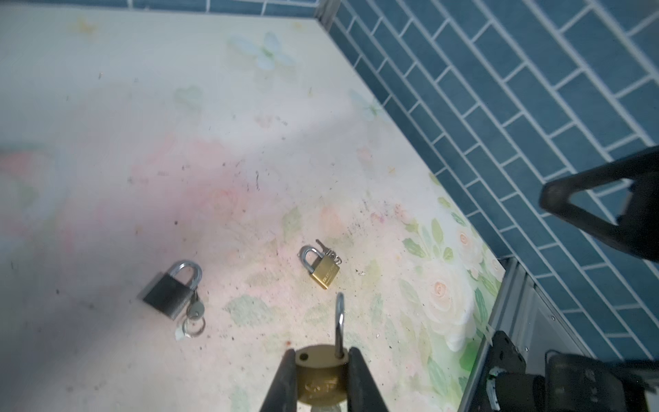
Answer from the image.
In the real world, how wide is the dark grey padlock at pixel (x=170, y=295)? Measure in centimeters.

3.3 centimeters

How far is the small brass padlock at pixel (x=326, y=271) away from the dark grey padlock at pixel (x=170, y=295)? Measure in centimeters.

17.1 centimeters

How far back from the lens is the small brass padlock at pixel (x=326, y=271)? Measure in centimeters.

30.3 centimeters

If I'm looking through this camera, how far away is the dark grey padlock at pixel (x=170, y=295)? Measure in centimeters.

21.7 centimeters

